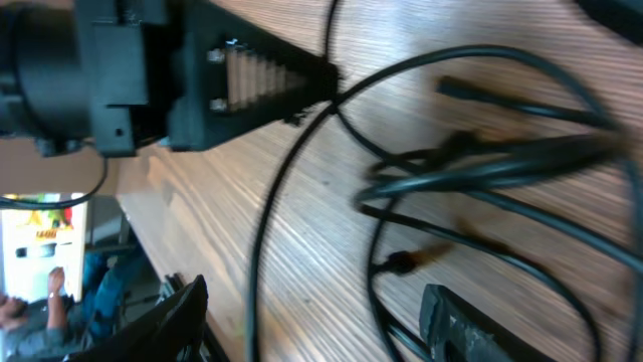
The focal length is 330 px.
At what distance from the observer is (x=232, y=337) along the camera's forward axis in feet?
1.307

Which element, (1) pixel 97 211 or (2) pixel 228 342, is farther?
(1) pixel 97 211

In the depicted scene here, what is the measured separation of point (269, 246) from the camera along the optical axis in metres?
0.337

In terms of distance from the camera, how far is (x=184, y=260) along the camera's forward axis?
0.500 metres

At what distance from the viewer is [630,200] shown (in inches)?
5.64

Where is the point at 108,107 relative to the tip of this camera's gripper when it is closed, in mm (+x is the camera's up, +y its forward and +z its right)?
(60, 18, -73)

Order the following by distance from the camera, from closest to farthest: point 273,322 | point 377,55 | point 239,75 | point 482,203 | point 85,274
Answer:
point 239,75 < point 482,203 < point 377,55 < point 273,322 < point 85,274

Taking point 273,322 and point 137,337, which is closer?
point 137,337

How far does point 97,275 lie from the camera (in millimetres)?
2124

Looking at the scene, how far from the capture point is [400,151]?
22.6 cm

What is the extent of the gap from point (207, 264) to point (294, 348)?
0.621 ft

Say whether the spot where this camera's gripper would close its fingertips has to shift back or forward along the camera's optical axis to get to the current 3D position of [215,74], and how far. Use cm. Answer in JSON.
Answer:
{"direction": "forward", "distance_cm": 4.6}

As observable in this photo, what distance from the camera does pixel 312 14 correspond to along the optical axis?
0.286 meters

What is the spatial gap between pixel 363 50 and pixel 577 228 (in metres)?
0.177

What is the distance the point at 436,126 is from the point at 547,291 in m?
0.109

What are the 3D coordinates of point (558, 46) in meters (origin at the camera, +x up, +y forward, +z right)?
(0.067, 0.161, 0.120)

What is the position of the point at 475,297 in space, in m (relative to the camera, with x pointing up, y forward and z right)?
(-0.069, 0.191, 0.093)

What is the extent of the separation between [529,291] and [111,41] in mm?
219

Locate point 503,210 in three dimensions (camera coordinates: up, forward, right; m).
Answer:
(-0.017, 0.179, 0.103)

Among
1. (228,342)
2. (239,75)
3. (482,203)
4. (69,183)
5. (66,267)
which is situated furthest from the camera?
(66,267)

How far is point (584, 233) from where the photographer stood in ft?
0.507

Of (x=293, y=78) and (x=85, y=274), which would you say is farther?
(x=85, y=274)

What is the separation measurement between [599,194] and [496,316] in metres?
0.083

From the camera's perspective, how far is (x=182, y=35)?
0.131 m

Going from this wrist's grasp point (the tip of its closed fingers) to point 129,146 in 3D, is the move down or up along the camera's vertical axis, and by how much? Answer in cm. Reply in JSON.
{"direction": "up", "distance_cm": 4.7}

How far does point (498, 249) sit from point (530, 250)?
0.016 metres

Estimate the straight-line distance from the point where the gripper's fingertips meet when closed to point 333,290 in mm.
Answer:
189
